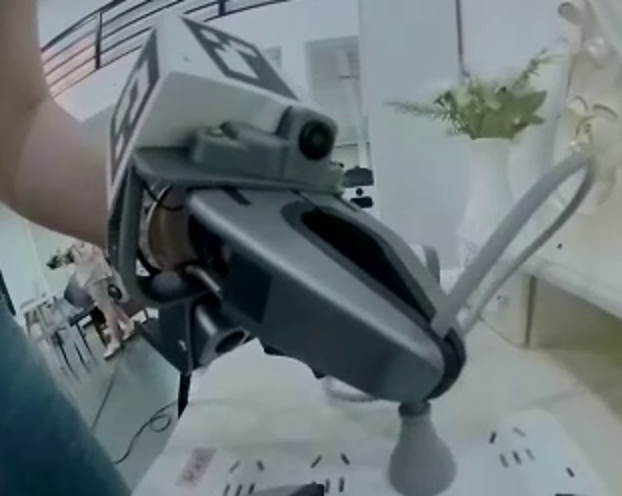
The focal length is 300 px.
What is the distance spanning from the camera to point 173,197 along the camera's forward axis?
5.71 inches

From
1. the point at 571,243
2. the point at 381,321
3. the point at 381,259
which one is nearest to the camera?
the point at 381,321

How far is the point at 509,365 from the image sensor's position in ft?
0.623

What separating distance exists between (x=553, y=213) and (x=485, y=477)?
0.341 metres

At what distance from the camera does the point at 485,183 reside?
1.260ft

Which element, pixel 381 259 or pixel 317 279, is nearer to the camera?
pixel 317 279

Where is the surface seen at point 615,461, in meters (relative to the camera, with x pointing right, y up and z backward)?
(0.152, -0.106, -0.075)

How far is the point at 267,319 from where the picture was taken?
11.6cm

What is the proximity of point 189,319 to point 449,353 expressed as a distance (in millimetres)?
130

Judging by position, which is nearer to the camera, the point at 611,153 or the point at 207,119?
the point at 207,119

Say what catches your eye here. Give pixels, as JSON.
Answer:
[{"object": "grey plug", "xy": [421, 455]}, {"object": "grey cord", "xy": [515, 241]}]

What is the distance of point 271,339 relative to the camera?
0.116 meters

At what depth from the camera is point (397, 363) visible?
0.094 metres

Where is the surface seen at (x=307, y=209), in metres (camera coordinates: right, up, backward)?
(-0.002, 0.018, -0.148)

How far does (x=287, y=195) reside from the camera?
0.153 metres

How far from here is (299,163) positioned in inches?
6.33

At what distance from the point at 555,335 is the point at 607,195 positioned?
0.151 m

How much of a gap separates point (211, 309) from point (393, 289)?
0.093 m
